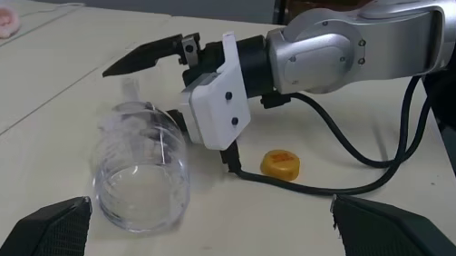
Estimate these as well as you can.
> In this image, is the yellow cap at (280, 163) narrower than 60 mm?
Yes
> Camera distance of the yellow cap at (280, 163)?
Approx. 286 mm
